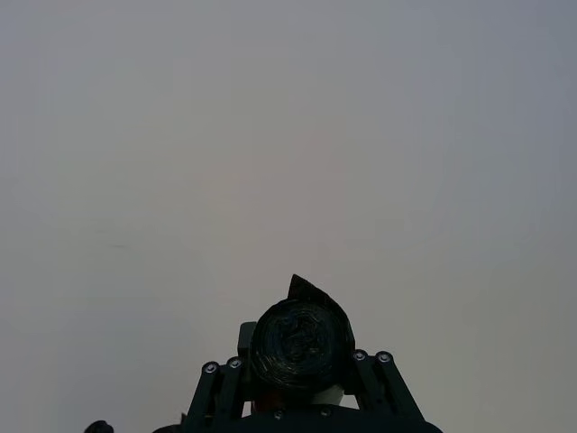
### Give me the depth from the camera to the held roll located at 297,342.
13.5 centimetres

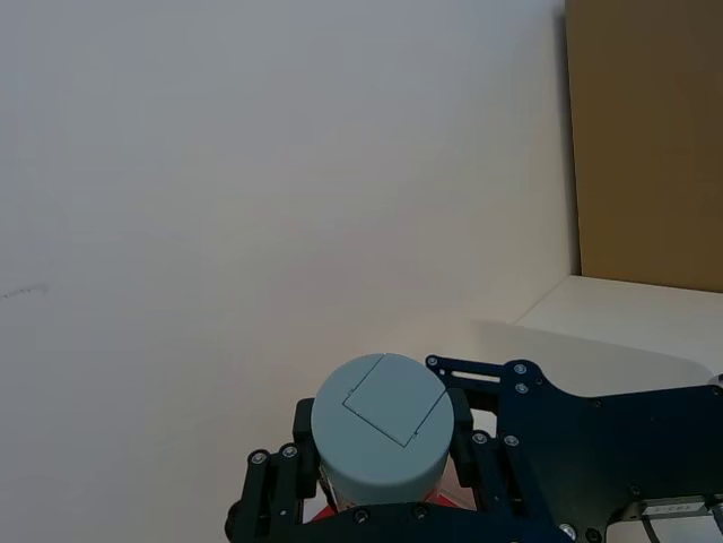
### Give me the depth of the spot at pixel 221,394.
44.3 centimetres

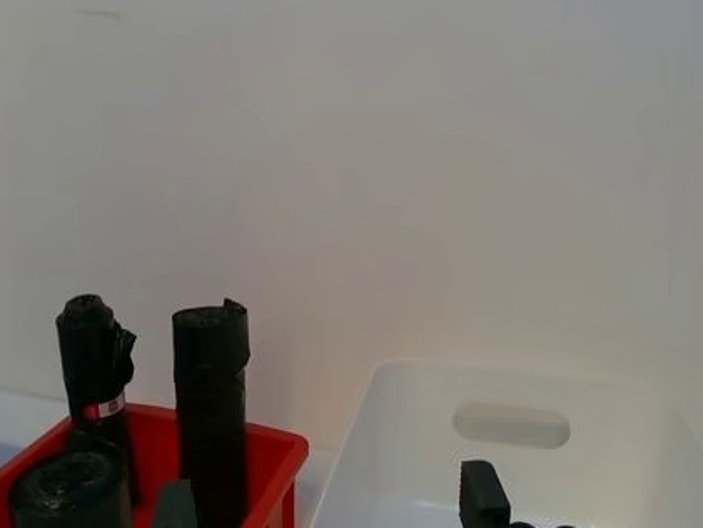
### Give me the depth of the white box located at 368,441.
43.3 centimetres

